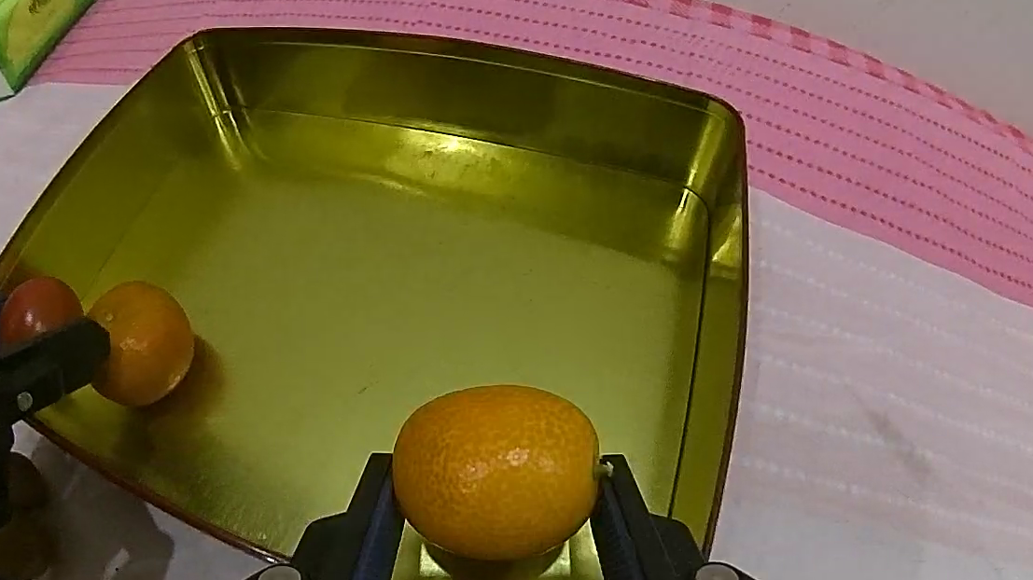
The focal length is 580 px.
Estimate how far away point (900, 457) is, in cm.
16.3
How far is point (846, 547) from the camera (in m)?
0.149
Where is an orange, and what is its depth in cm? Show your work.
Position in the image: (491, 466)
Opposite edges: (393, 472), (594, 472)
Apparent size = 594 − 393 = 201 px
Real size ≈ 3.8 cm
Depth = focal length × real size / apparent size = 580 × 3.8 / 201 = 11.0 cm
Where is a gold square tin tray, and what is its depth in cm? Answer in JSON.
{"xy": [377, 227], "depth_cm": 21.2}
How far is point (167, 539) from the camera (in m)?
0.152
